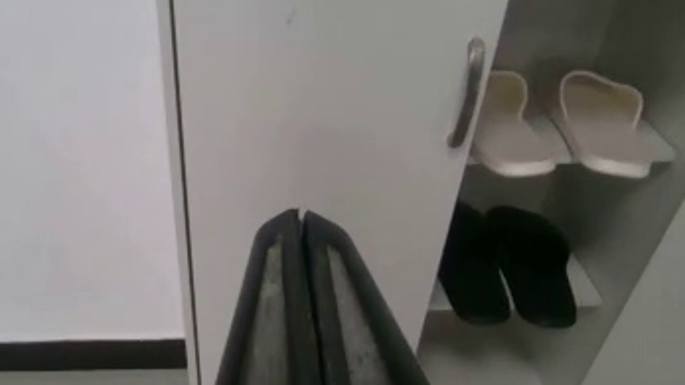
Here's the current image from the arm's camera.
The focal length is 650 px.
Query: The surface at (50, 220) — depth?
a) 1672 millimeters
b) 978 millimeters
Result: b) 978 millimeters
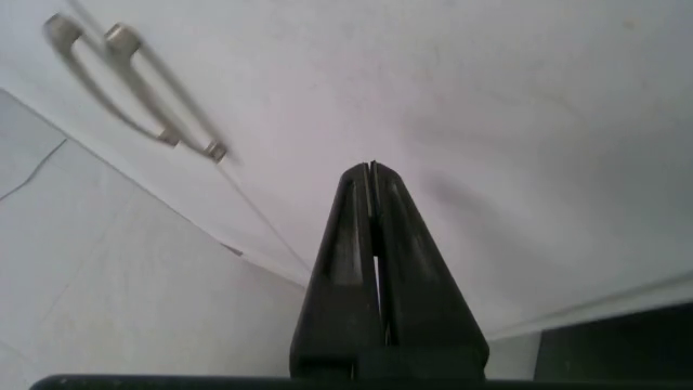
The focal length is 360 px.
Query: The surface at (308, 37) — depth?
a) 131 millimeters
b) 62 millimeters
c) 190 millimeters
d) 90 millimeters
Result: a) 131 millimeters
